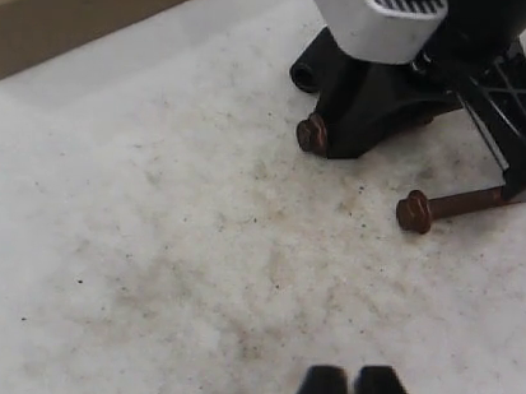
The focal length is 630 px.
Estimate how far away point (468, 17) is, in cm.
22.0
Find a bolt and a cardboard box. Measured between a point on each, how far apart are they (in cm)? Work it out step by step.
Bolt: at (313, 137), depth ≈ 29.0 cm
Cardboard box: at (19, 28), depth ≈ 27.8 cm
Gap in the image plane ≈ 13.6 cm
Depth gap = 29.0 − 27.8 = 1.2 cm
Distance = √(gap in the image plane² + depth gap²) = √(13.6² + 1.2²) = 13.7 cm
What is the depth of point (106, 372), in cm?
23.4
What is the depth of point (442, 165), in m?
0.313
